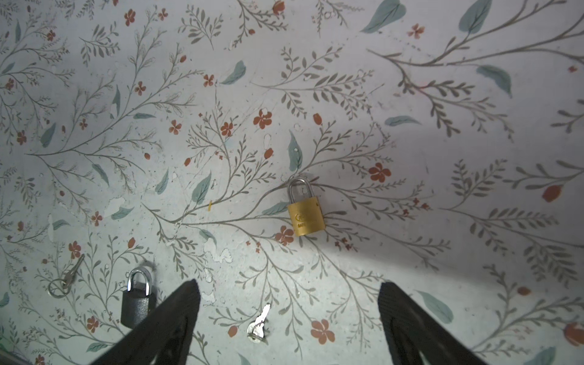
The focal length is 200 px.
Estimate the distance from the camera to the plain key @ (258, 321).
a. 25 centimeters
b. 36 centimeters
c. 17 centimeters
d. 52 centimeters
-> c. 17 centimeters
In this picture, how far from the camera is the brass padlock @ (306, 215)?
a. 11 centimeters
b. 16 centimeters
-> b. 16 centimeters
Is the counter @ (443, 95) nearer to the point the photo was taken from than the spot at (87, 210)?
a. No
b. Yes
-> b. Yes
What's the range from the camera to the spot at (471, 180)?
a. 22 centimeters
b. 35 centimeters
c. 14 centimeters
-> c. 14 centimeters
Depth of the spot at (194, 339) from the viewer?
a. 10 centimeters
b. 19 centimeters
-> b. 19 centimeters
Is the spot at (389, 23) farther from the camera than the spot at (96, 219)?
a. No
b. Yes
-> a. No
